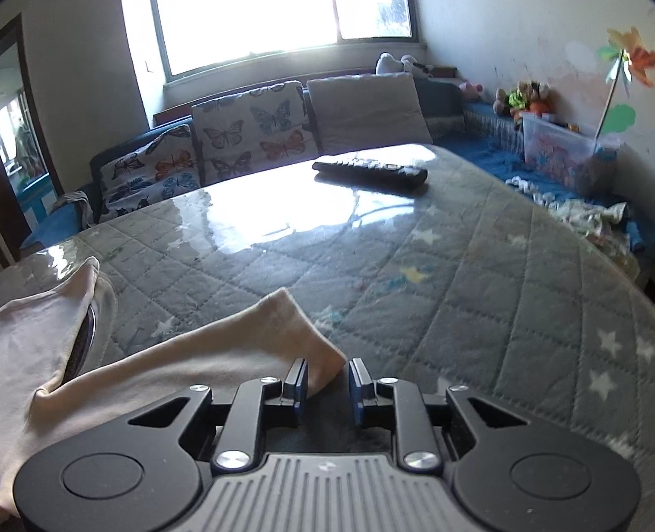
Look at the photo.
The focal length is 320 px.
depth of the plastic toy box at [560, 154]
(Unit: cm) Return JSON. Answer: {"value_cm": 97.4}
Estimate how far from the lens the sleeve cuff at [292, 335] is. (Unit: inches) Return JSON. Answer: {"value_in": 6.5}
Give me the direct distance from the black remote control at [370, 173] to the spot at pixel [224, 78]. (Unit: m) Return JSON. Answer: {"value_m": 2.282}
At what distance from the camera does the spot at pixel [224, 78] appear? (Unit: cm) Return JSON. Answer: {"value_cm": 206.1}
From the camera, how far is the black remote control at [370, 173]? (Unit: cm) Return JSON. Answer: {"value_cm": 39.6}
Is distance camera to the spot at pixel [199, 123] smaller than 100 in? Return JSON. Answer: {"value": true}
